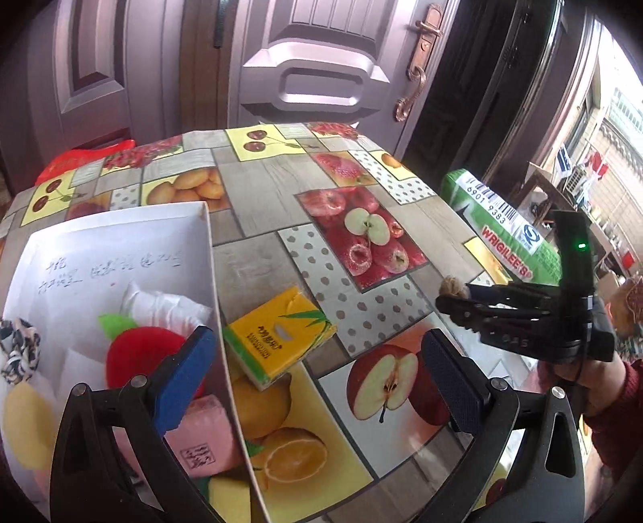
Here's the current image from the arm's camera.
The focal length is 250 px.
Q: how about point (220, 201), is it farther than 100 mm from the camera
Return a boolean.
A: True
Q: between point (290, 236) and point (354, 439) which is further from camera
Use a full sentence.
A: Of point (290, 236) and point (354, 439), the camera is farther from point (290, 236).
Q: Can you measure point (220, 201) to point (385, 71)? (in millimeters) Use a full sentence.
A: The estimated distance from point (385, 71) to point (220, 201) is 793 mm.
